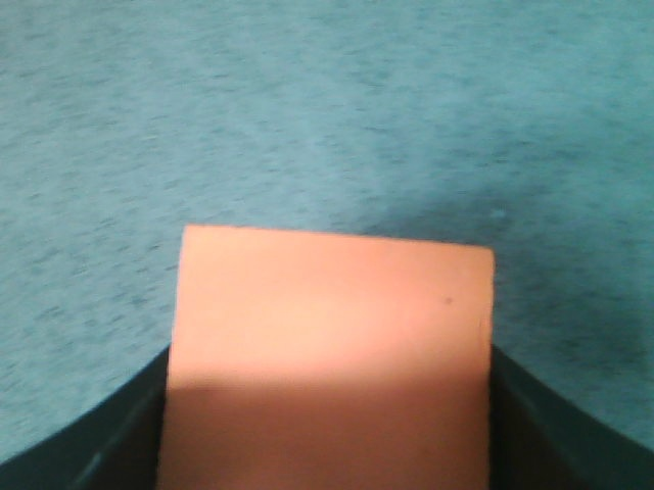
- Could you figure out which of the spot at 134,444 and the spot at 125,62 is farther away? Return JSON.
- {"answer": "spot at 125,62"}
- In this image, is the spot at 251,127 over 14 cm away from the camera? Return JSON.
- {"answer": true}
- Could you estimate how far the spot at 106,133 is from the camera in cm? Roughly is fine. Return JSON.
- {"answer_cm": 27}
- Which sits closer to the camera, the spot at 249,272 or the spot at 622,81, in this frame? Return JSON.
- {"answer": "spot at 249,272"}
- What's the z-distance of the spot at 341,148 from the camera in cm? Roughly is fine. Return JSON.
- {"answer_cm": 25}
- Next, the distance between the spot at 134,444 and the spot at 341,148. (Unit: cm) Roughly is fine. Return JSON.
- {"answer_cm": 19}
